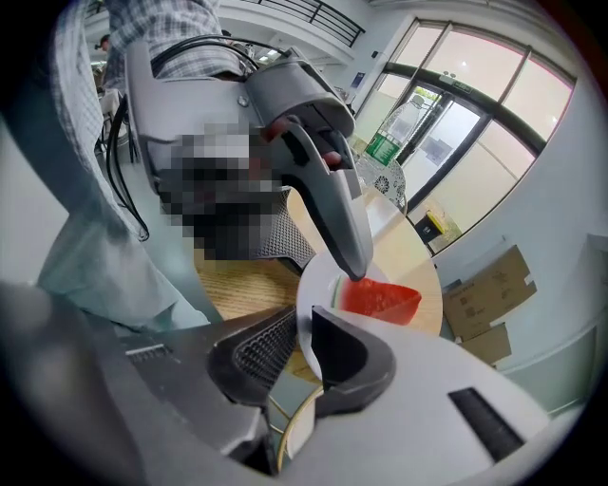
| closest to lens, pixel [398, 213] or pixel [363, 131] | pixel [398, 213] |
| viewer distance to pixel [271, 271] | 13 centimetres |
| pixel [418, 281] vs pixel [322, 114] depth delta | 16 centimetres |
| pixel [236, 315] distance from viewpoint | 10 centimetres |
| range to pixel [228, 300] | 10 centimetres |
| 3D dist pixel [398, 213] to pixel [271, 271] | 47 centimetres |
